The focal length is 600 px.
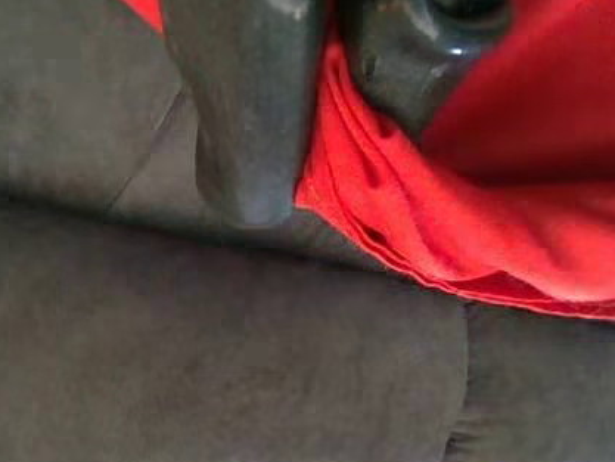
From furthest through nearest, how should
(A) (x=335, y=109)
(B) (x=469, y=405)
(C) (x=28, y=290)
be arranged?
1. (B) (x=469, y=405)
2. (C) (x=28, y=290)
3. (A) (x=335, y=109)

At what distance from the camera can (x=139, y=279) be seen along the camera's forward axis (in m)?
0.49

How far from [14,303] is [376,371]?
31.8 centimetres

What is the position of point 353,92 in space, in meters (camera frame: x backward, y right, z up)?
(-0.066, 0.005, 0.015)

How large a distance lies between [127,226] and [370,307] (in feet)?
0.77

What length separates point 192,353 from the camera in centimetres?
51.5

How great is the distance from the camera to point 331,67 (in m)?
0.07

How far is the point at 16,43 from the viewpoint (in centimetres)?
38.1

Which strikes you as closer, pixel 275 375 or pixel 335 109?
pixel 335 109

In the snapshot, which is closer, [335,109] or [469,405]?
[335,109]

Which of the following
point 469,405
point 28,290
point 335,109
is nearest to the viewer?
point 335,109

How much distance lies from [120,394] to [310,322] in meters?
0.18

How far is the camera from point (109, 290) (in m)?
0.48

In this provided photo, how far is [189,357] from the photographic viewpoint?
512 mm

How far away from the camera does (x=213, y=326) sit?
531 mm

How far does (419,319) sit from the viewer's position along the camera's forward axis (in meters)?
0.57

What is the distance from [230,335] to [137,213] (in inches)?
5.53

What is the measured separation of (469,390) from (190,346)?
1.049 ft

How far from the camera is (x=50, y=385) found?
45.0 centimetres

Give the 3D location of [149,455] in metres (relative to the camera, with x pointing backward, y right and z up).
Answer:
(-0.494, -0.133, -0.188)

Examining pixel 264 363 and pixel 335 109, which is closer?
pixel 335 109

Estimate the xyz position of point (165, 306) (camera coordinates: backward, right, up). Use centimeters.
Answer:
(-50.2, -12.0, -6.4)

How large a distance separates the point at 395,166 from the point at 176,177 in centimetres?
44.1
